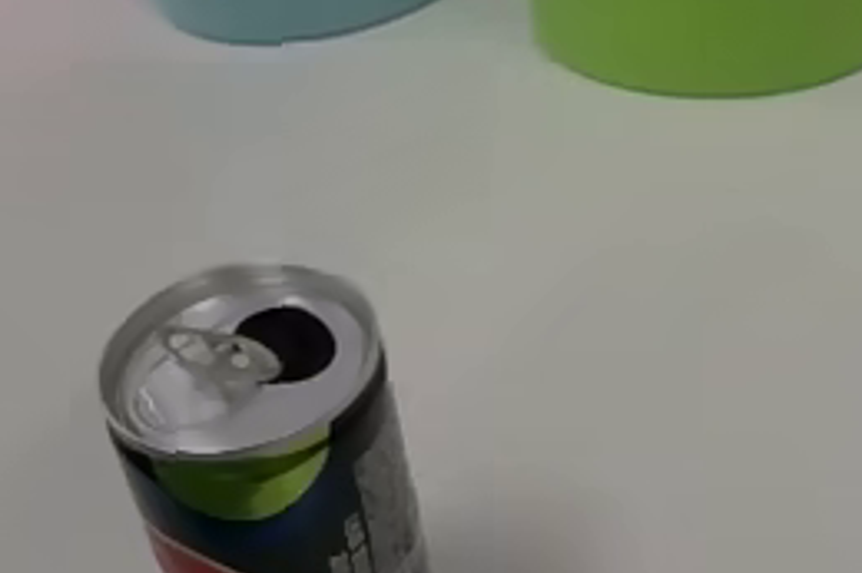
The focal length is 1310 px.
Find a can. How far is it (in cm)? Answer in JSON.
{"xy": [266, 455], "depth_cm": 21.8}
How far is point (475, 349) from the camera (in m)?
0.382
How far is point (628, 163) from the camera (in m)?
0.448
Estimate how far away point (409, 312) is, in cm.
39.8
